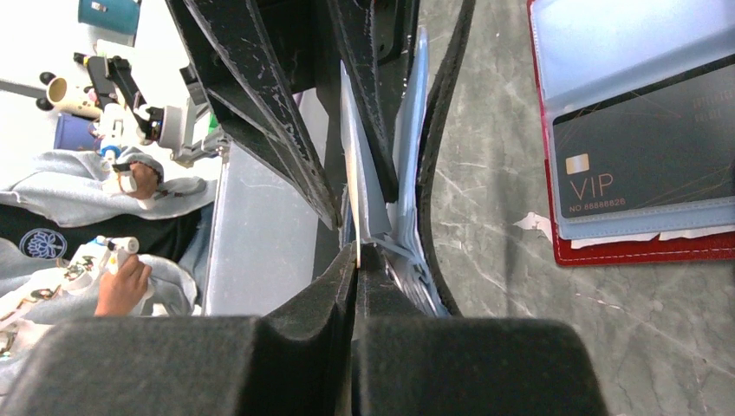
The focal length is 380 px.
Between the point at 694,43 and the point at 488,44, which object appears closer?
the point at 694,43

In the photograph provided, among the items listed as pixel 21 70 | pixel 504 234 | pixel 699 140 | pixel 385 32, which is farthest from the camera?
pixel 21 70

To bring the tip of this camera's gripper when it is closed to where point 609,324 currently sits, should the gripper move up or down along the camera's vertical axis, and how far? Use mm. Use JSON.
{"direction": "down", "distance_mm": 36}

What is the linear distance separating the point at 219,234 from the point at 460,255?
0.57 m

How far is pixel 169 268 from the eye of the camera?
982 millimetres

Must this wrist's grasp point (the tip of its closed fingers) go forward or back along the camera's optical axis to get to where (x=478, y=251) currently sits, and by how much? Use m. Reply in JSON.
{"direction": "forward", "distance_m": 0.087}

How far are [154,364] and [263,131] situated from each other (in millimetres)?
136

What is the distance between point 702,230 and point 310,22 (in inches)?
7.13

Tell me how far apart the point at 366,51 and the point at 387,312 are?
102 millimetres

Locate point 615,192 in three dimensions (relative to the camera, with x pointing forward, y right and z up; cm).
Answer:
(16.9, 11.0, 0.6)

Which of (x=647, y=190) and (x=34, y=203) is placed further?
(x=34, y=203)

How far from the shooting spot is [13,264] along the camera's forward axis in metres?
0.88

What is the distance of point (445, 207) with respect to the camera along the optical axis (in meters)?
0.26

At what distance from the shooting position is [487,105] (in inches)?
9.64

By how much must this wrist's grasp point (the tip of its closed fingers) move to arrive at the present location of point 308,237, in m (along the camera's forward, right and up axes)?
(0.263, -0.067, -0.016)

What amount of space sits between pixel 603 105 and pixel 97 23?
2638 millimetres

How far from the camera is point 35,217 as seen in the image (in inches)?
35.07

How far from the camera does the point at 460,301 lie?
0.24 metres

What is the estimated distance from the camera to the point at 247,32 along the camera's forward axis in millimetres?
129

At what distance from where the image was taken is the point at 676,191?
0.496ft

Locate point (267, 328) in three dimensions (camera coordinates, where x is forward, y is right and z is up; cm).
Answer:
(3.7, -1.0, -1.2)

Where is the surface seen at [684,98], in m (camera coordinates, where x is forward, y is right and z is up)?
(0.152, 0.127, 0.044)

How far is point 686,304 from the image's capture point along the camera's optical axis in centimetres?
15.2

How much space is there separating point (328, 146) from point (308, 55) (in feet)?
0.71

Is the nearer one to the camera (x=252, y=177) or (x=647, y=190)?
(x=647, y=190)

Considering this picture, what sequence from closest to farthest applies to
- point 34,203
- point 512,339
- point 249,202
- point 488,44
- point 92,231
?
1. point 512,339
2. point 488,44
3. point 249,202
4. point 34,203
5. point 92,231

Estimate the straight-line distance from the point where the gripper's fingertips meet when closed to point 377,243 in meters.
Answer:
0.04
